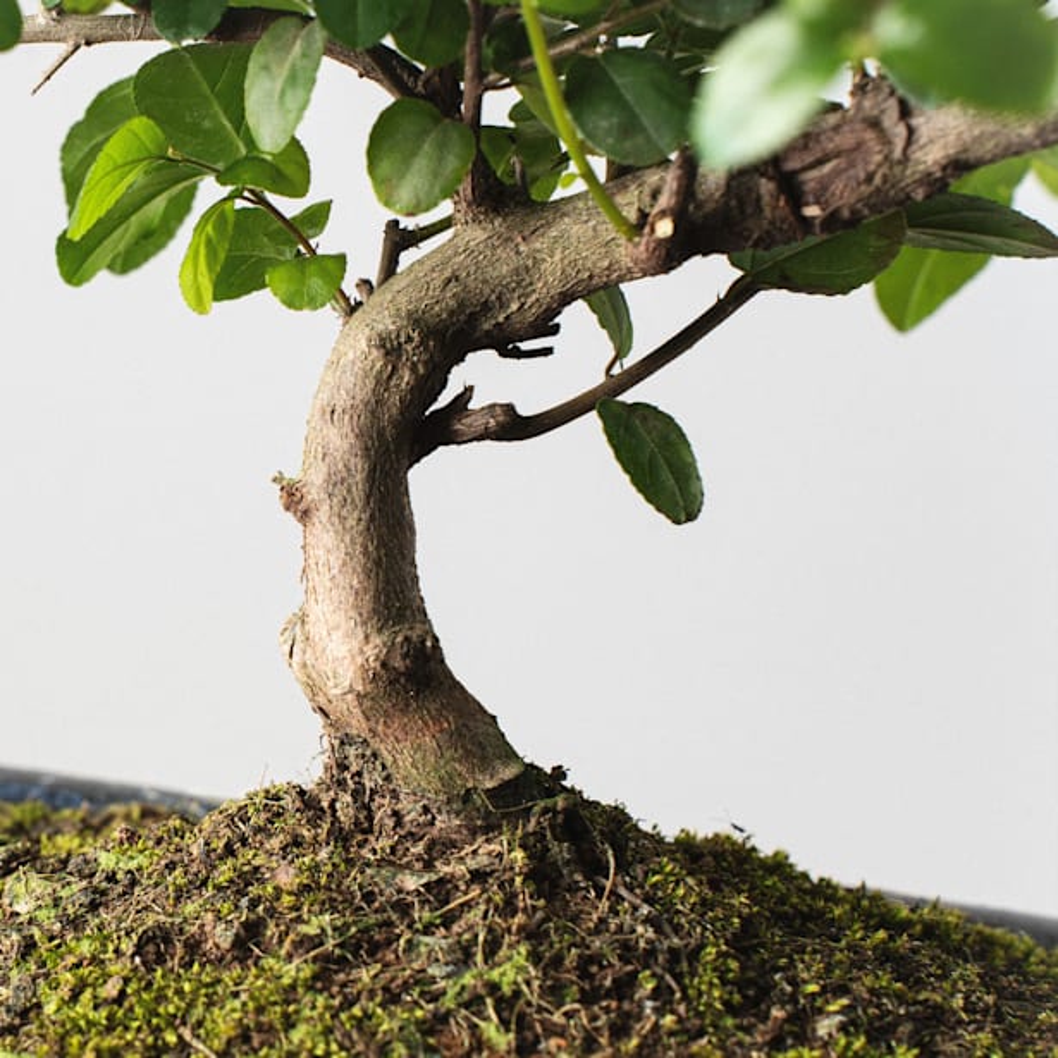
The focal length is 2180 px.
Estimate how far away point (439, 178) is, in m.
0.320
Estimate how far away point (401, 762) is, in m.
0.349
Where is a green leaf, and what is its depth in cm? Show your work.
Position in the image: (828, 258)
Edge pixels: (749, 276), (902, 241)
Size in pixels = √((902 - 749)² + (276 - 241)²) = 157 px
Real size ≈ 2.5 cm
Distance = focal length × real size / size in pixels = 2180 × 2.5 / 157 = 34.7 cm
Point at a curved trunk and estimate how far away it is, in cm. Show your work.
Position in the image: (379, 573)
Edge pixels: (344, 326), (410, 787)
Size in pixels = √((410 - 344)² + (787 - 326)²) = 466 px
Real size ≈ 7.4 cm
Distance = focal length × real size / size in pixels = 2180 × 7.4 / 466 = 34.6 cm
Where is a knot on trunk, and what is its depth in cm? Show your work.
Position in the image: (403, 656)
Edge pixels: (365, 668), (439, 644)
Size in pixels = √((439 - 365)² + (668 - 644)²) = 78 px
Real size ≈ 1.2 cm
Distance = focal length × real size / size in pixels = 2180 × 1.2 / 78 = 33.5 cm
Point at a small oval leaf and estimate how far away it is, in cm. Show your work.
Position in the image: (940, 265)
Edge pixels: (890, 322), (1019, 159)
Size in pixels = √((1019 - 890)² + (322 - 159)²) = 208 px
Real size ≈ 3.7 cm
Distance = focal length × real size / size in pixels = 2180 × 3.7 / 208 = 38.8 cm
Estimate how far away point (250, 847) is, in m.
0.360
